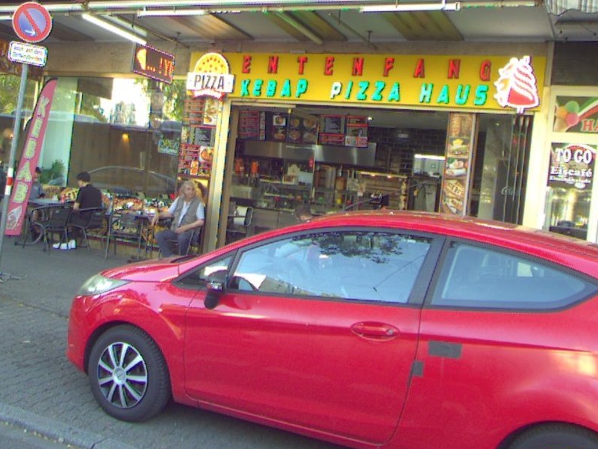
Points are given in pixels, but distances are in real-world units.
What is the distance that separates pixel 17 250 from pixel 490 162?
7.96 m

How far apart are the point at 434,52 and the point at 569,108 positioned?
1.75 m

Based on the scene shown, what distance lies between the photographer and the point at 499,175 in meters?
13.1

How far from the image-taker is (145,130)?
11.8m

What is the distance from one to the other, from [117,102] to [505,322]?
30.5ft

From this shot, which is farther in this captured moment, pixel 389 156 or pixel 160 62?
pixel 389 156

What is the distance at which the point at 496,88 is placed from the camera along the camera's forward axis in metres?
9.39

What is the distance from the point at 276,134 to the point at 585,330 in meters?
10.9

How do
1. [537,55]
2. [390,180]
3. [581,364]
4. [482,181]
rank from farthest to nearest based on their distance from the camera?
[390,180] → [482,181] → [537,55] → [581,364]

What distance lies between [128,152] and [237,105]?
400 cm

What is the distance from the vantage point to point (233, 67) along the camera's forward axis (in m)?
10.8

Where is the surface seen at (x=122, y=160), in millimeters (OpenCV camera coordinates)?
(-3439, -1195, 13947)

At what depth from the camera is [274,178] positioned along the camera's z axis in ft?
55.6

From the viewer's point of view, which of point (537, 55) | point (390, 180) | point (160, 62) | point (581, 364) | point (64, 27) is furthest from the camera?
point (390, 180)

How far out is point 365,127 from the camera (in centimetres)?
1352

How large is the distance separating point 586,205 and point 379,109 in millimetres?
2736

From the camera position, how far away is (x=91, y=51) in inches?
469

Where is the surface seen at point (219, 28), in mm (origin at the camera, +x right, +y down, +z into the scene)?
(-1147, -2678, 10261)

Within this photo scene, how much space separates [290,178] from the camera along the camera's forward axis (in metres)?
14.5

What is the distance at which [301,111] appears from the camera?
10.9 m

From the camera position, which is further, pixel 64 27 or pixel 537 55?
pixel 64 27

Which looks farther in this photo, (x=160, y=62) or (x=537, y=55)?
(x=160, y=62)

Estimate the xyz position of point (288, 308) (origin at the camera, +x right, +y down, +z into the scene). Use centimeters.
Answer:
(-7, 45, 416)
